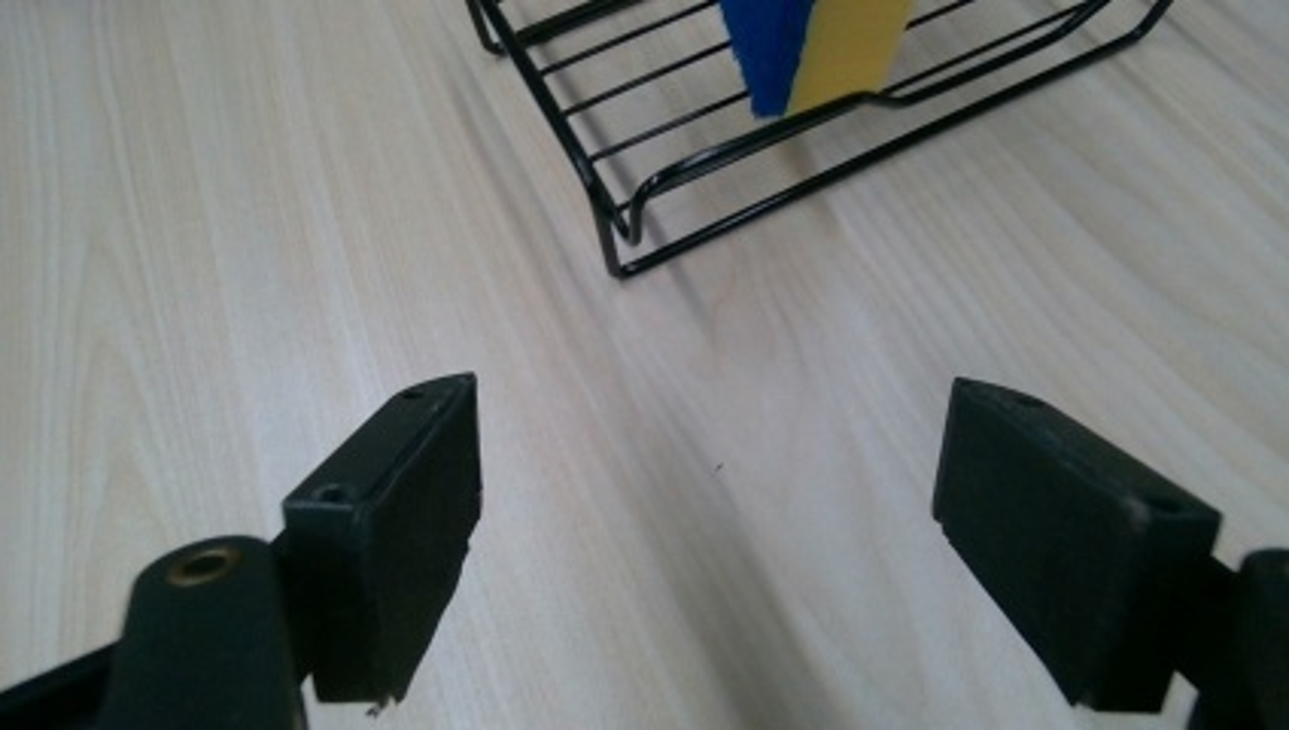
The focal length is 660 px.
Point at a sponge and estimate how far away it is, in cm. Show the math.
Position in the image: (816, 47)
Opposite edges: (737, 57), (892, 57)
Size in the image = 892 - 737 = 155 px
True size ≈ 3.9 cm
Distance = focal length * true size / size in the image = 660 * 3.9 / 155 = 16.6 cm
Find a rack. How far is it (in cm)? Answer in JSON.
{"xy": [965, 83], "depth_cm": 21.9}
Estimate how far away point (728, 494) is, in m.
0.172
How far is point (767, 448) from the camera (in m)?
0.176
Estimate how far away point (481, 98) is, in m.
0.232
